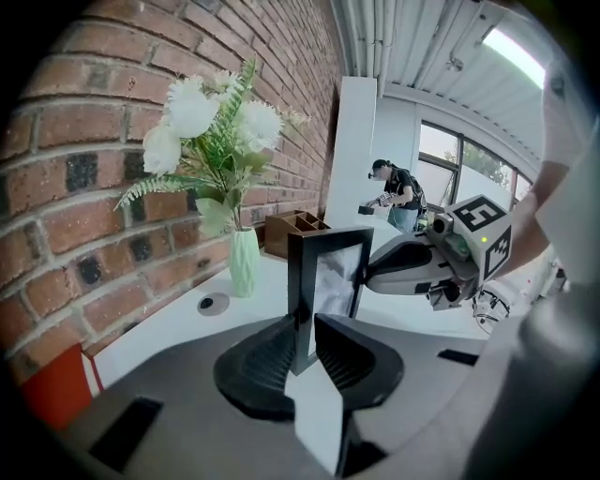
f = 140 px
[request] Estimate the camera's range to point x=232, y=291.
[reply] 25.5 cm
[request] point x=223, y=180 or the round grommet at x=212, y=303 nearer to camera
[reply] Point x=223, y=180
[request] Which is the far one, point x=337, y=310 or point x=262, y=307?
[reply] Point x=262, y=307
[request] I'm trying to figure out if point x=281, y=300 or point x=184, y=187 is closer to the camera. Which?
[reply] Point x=184, y=187
